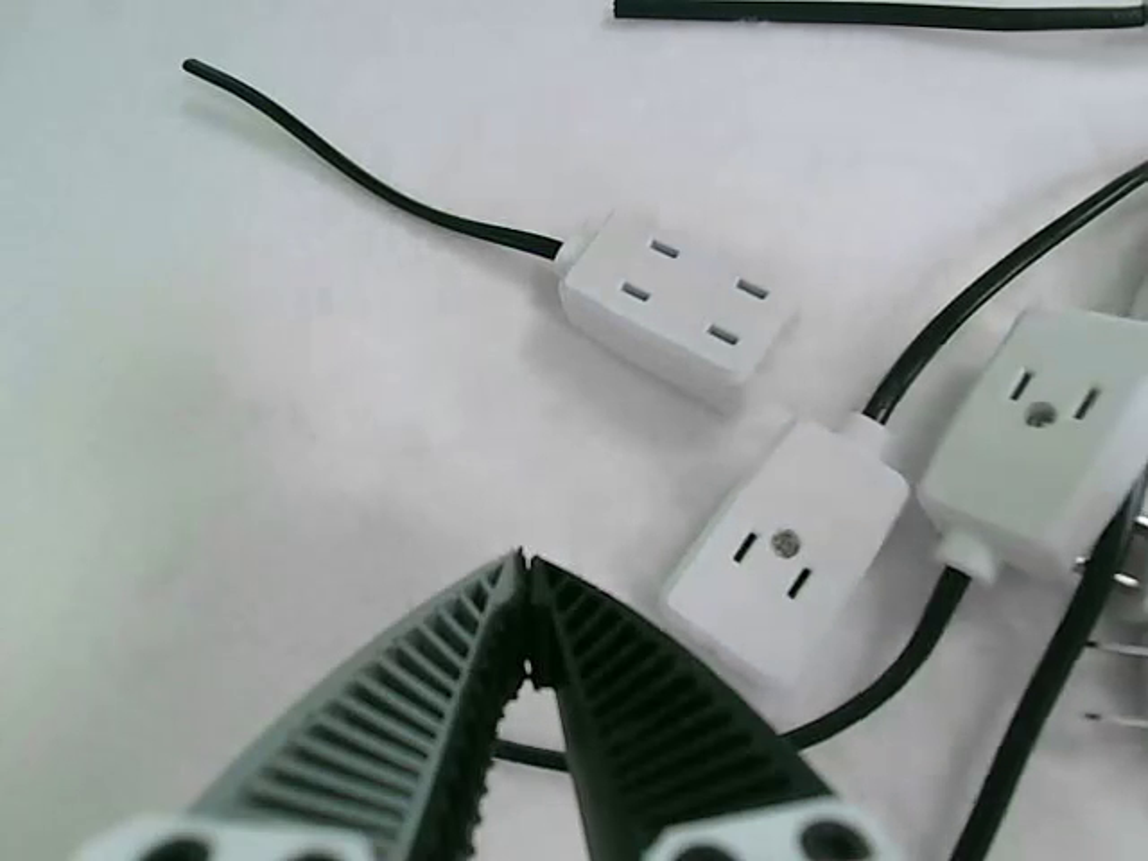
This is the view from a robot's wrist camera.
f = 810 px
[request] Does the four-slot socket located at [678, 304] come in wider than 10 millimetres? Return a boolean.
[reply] True
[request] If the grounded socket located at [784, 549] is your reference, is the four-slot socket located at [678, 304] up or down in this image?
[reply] up
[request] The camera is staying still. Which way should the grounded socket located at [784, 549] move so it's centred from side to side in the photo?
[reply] left
